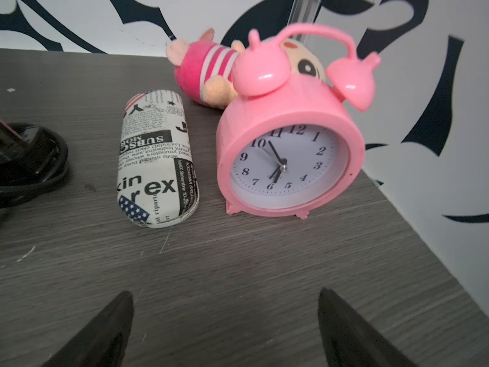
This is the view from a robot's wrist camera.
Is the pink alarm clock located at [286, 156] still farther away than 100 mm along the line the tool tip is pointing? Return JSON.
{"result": false}

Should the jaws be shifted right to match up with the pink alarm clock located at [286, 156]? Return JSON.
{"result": true}

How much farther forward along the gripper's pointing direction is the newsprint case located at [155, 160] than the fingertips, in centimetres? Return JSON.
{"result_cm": 9.0}

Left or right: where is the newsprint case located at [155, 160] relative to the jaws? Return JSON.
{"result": "left"}

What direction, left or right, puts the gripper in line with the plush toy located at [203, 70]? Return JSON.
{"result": "left"}

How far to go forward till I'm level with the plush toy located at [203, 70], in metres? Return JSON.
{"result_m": 0.196}

